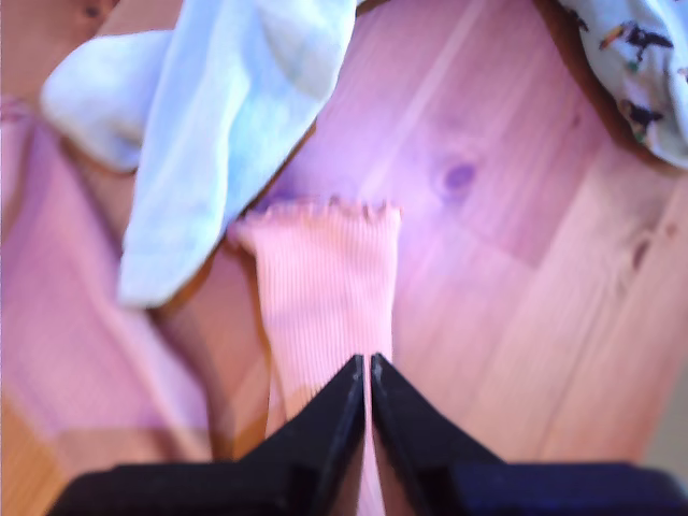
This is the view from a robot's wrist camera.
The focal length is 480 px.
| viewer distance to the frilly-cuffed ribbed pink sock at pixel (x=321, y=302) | 19.8 cm |
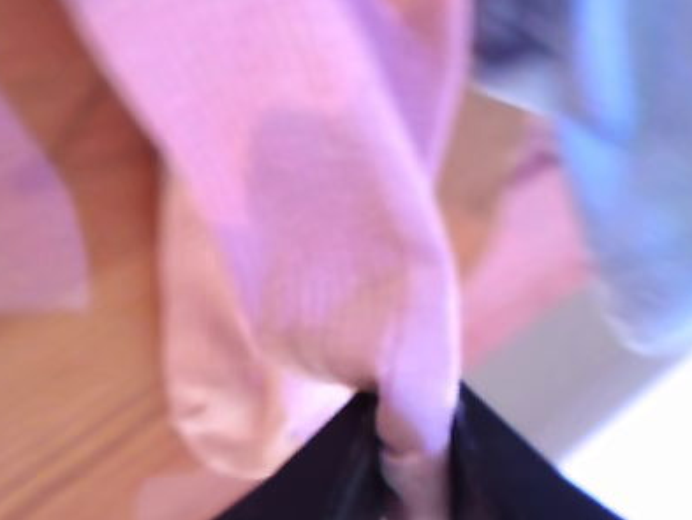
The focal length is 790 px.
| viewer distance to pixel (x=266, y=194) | 15.4 cm |
